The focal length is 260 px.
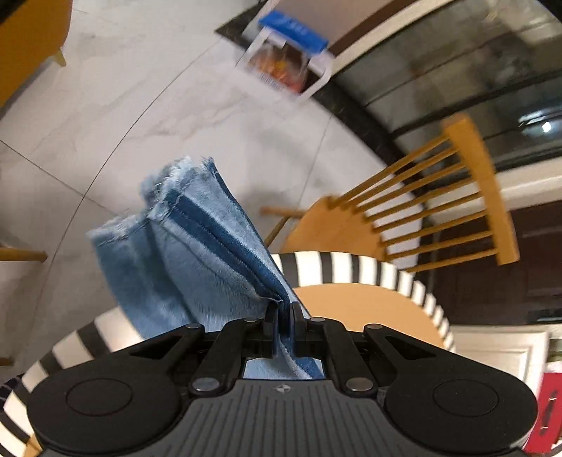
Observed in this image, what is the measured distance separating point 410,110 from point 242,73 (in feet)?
4.196

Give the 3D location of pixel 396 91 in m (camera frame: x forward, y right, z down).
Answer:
(1.553, 0.818, -1.118)

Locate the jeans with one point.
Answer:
[196,246]

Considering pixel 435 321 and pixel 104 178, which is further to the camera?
pixel 104 178

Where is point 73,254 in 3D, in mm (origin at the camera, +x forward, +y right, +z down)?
(678, -692, 25)

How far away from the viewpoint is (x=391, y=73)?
4.759ft

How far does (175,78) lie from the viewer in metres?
0.939

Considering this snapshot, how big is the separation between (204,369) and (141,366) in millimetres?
19

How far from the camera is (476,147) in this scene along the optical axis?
0.488 metres

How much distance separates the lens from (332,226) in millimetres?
789

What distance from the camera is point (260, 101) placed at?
1.162 metres

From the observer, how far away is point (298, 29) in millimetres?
1006

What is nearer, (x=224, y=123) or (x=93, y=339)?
(x=93, y=339)

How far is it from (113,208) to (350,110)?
1.499 m

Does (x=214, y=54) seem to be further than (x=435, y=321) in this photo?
Yes

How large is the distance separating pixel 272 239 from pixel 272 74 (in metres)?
0.857

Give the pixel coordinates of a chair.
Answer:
[438, 197]

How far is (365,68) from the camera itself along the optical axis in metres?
1.480

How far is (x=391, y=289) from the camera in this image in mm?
355
